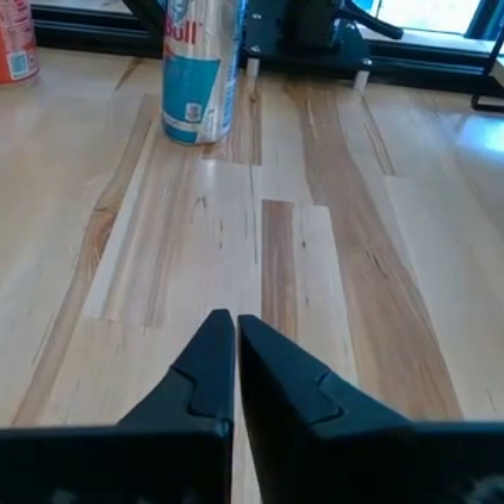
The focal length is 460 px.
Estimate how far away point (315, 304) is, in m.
0.24
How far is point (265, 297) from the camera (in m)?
0.24
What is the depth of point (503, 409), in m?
0.20
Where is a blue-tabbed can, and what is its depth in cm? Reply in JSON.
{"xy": [203, 21], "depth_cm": 28.1}
